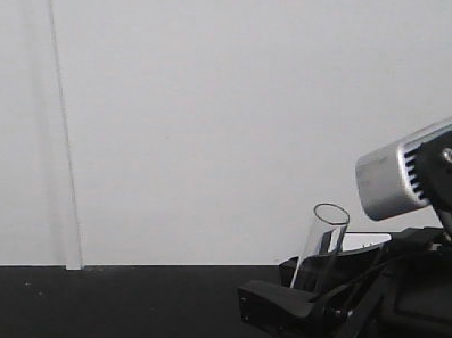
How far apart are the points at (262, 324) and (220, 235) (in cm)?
70.0
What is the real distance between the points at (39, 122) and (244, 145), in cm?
33.1
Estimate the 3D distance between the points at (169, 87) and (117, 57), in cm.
8.9
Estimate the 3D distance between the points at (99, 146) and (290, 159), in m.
0.313
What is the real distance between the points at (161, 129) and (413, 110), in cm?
40.5
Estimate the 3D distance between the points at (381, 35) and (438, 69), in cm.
10.8
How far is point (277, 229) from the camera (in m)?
0.980
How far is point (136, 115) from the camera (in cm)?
89.2
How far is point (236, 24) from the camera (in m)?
0.832
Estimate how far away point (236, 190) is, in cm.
94.8
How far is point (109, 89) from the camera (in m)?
0.873
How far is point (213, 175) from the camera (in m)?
0.938
